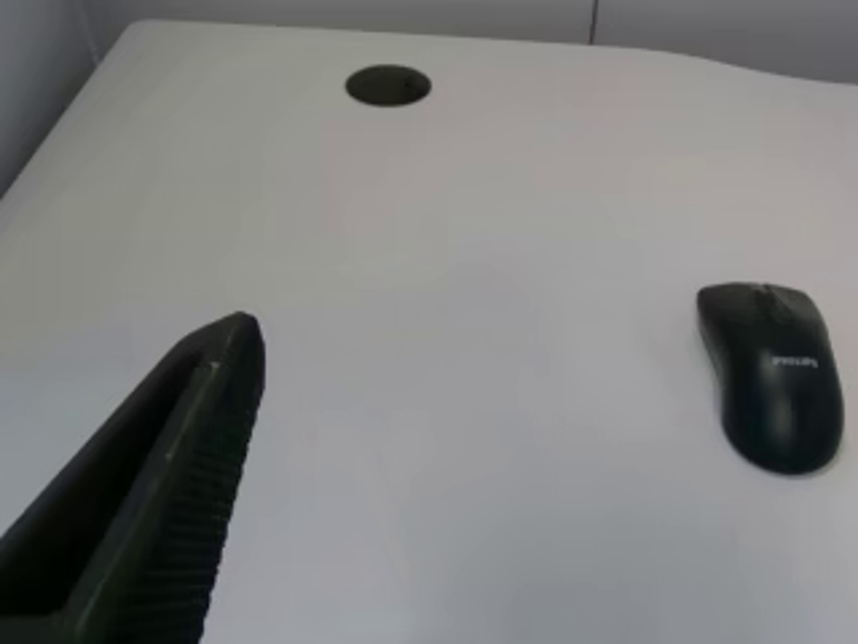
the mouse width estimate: 5 cm
